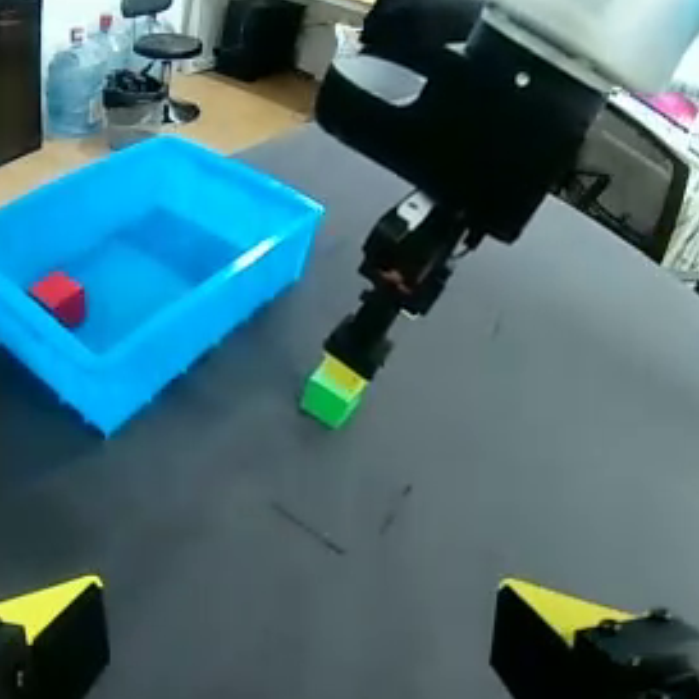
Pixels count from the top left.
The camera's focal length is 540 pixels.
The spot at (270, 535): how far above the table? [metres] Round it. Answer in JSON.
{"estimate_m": 0.00}

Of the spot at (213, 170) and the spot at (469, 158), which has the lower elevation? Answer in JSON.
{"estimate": "spot at (213, 170)"}

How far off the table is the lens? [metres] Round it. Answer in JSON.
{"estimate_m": 0.27}

